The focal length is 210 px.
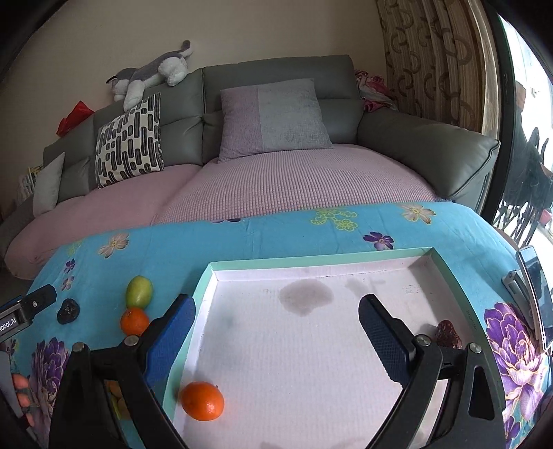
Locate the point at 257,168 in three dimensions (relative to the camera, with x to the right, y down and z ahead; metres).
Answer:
(-0.051, -0.195, 0.570)

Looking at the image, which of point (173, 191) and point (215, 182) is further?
point (173, 191)

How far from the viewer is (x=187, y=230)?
35.6 cm

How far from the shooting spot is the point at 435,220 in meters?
0.311

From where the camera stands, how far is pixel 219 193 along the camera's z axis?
1.521 ft

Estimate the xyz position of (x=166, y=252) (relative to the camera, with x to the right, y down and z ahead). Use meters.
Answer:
(-0.177, 0.024, 0.313)

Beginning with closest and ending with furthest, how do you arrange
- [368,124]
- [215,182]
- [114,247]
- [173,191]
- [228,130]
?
1. [114,247]
2. [215,182]
3. [173,191]
4. [228,130]
5. [368,124]

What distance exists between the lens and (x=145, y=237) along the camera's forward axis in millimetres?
350

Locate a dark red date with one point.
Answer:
[447,334]

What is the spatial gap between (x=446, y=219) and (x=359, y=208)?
0.184 metres

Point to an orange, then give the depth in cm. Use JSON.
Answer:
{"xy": [202, 400], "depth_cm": 11.6}

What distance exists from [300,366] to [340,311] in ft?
0.238

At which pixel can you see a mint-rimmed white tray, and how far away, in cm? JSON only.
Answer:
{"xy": [206, 275], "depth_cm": 23.3}

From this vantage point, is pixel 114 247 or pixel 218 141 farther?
pixel 218 141

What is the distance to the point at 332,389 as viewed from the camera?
0.139m

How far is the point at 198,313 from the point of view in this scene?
203 millimetres

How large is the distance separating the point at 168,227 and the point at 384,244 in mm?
377

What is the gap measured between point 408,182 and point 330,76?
2.350 feet

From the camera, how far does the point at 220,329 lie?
0.658 feet

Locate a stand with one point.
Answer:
(519, 290)

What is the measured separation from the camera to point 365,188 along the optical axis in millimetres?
433
